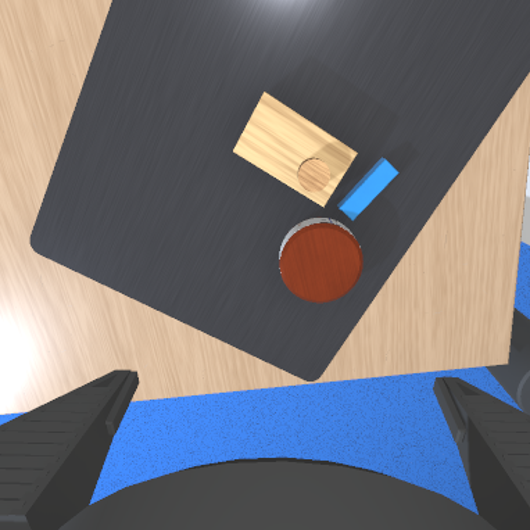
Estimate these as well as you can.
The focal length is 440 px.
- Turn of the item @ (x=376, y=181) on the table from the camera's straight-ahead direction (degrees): 36 degrees
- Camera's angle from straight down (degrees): 18 degrees
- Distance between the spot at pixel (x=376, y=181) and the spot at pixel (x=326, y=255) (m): 0.09 m
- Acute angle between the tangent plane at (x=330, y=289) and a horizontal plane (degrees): 1 degree
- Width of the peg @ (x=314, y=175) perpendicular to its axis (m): 0.03 m
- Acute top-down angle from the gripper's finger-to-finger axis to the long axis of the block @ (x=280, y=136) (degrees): 30 degrees
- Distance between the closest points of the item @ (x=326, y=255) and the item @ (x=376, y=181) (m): 0.01 m
